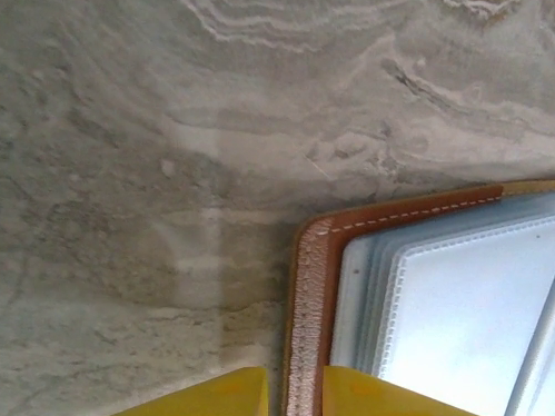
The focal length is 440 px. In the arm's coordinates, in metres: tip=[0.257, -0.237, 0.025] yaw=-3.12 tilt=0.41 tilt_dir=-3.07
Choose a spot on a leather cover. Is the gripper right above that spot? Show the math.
Leather cover: pixel (324, 236)
Where the gripper would land: (281, 367)
Offset right in the image: about 0.010 m
Offset up in the image: about 0.031 m
Image right, in the arm's axes = (cos(yaw), sin(yaw)) = (cos(-3.12), sin(-3.12)) = (-1.000, -0.022)
Image up, in the arm's axes = (-sin(yaw), cos(yaw)) = (0.022, -1.000)
Move = offset right * image right + offset up * image up = 0.010 * (-1.000, -0.022) + 0.031 * (0.022, -1.000) = (-0.009, -0.031) m
New position = tip + move = (0.257, -0.237) + (-0.009, -0.031) = (0.248, -0.268) m
Distance to move = sqrt((-0.009)^2 + (-0.031)^2) = 0.032 m
Lined up (within 0.02 m)? 0.032 >= 0.02, so no
